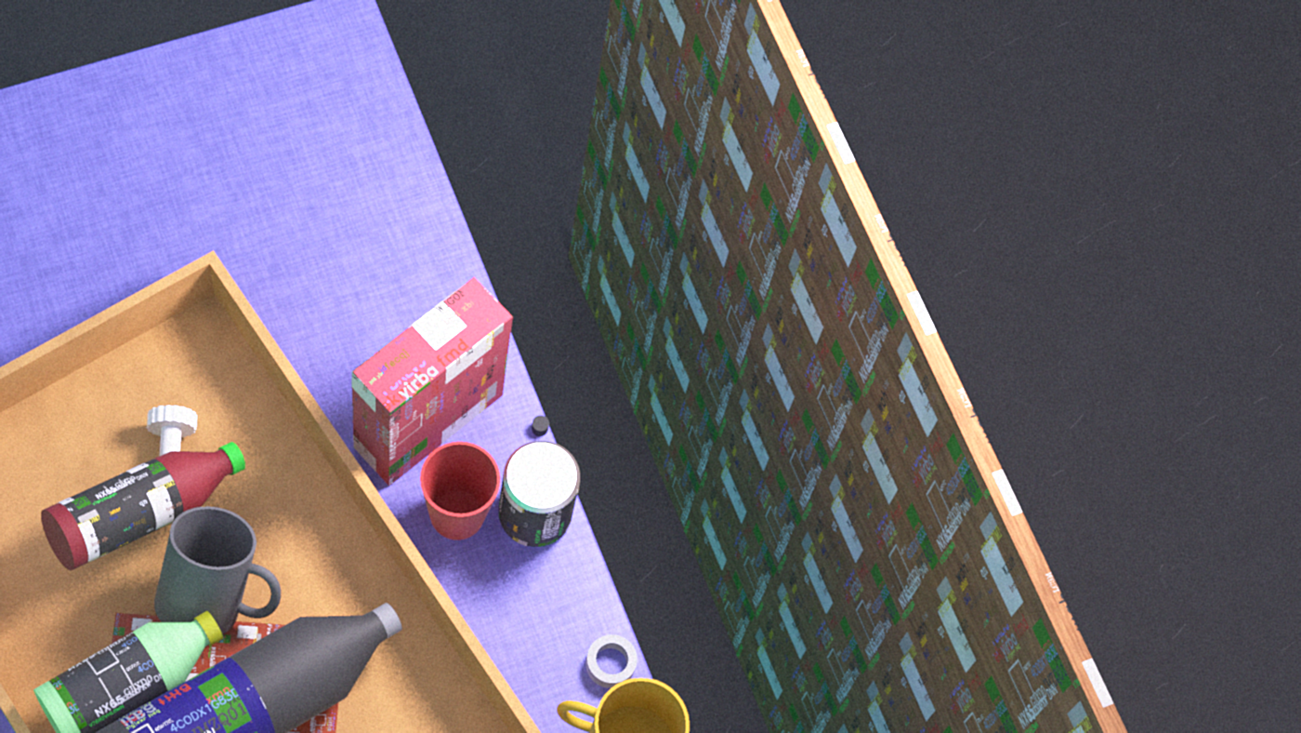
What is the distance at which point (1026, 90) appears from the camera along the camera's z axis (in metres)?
3.734

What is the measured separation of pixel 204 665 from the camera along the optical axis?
2.289m

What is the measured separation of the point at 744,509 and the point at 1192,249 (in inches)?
39.35

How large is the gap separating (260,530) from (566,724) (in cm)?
35.6

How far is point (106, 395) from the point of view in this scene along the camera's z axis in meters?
2.404

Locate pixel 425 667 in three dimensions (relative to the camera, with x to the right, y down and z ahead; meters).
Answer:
(-0.218, 0.291, 2.328)

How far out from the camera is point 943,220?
11.906 ft

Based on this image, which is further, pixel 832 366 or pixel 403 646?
pixel 832 366

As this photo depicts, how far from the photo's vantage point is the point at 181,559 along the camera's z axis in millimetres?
2222

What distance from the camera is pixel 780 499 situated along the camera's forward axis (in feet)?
9.429

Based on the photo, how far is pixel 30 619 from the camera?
90.80 inches

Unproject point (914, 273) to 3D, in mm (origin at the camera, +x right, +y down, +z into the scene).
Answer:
(395, -138, 3589)

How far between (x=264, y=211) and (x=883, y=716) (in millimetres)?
908

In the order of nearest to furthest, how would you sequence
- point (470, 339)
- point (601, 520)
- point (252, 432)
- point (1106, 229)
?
point (470, 339), point (252, 432), point (601, 520), point (1106, 229)

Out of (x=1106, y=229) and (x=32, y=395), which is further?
(x=1106, y=229)

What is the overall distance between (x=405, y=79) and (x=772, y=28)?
437 mm

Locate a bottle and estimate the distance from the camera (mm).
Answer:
(125, 674), 2187 mm

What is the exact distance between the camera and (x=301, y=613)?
7.666ft
